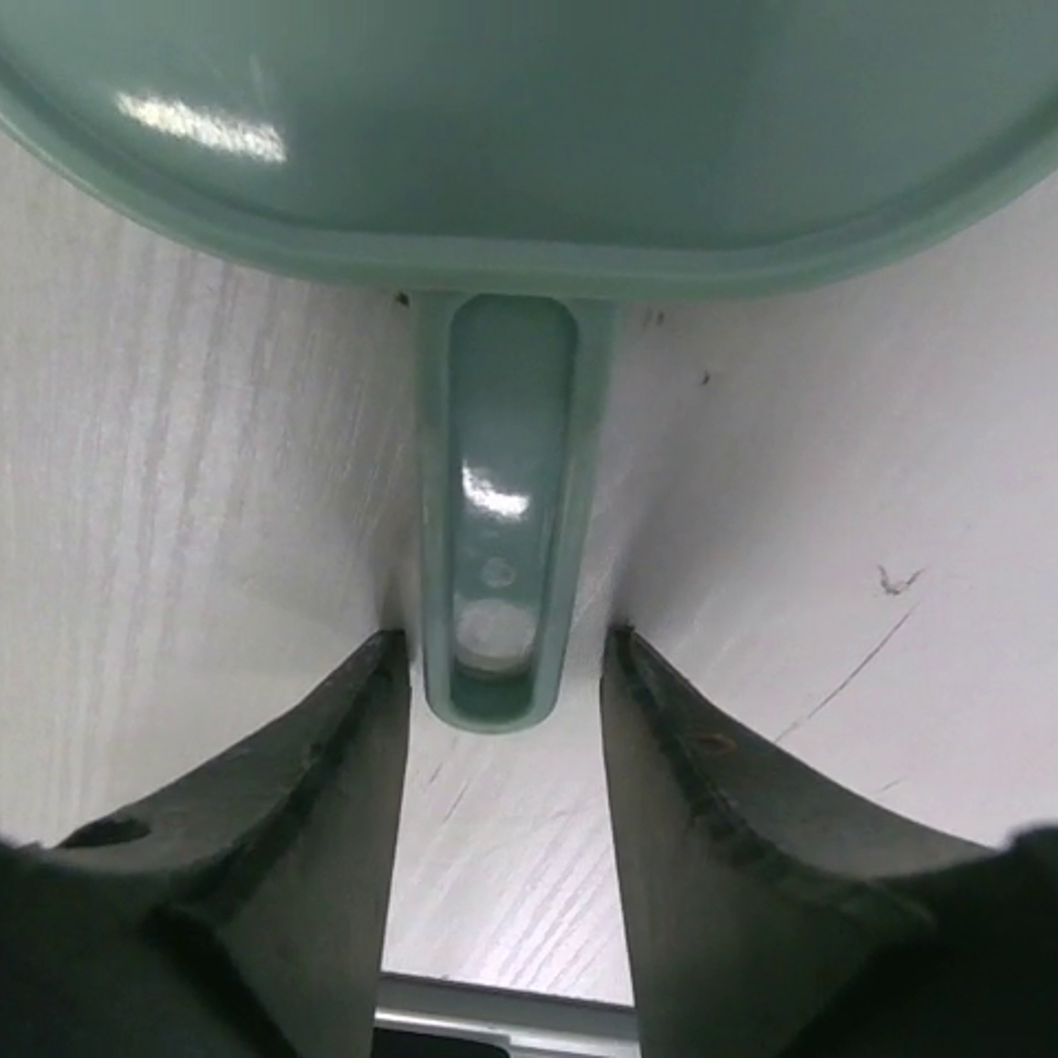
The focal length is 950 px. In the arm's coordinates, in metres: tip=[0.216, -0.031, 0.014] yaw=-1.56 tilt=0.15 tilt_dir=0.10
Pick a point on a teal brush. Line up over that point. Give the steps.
Teal brush: at (525, 131)
Where the gripper would land: (504, 651)
Error right in the image: about 0.004 m
Error up in the image: about 0.083 m
Image right, in the arm's axes = (cos(yaw), sin(yaw)) = (cos(-1.56), sin(-1.56)) = (0.011, -1.000)
Image up, in the arm's axes = (-sin(yaw), cos(yaw)) = (1.000, 0.011)
Move = error right * image right + error up * image up = 0.004 * (0.011, -1.000) + 0.083 * (1.000, 0.011) = (0.083, -0.003) m
New position = tip + move = (0.216, -0.031) + (0.083, -0.003) = (0.299, -0.034) m
Distance to move = sqrt(0.083^2 + (-0.003)^2) = 0.083 m
Lined up before moving (within 0.02 m)? 0.083 >= 0.02, so no
